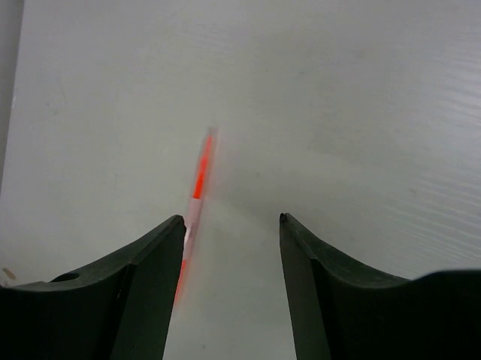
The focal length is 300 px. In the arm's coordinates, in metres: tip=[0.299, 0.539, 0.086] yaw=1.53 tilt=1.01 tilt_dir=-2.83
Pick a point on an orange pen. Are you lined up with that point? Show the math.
Orange pen: pixel (194, 210)
Spot straight below the gripper: (270, 214)
Offset right in the image ≈ -0.062 m
Offset up in the image ≈ 0.002 m
Image right, in the arm's axes = (cos(yaw), sin(yaw)) = (cos(1.53), sin(1.53)) = (0.041, 0.999)
Image up, in the arm's axes = (-sin(yaw), cos(yaw)) = (-0.999, 0.041)
Move = offset right × image right + offset up × image up = -0.062 × (0.041, 0.999) + 0.002 × (-0.999, 0.041) = (-0.005, -0.062) m
Target = tip + move = (0.299, 0.539) + (-0.005, -0.062) = (0.294, 0.477) m
Distance to move = √((-0.005)² + (-0.062)²) = 0.062 m
Lined up (within 0.02 m)? 0.062 ≥ 0.02, so no
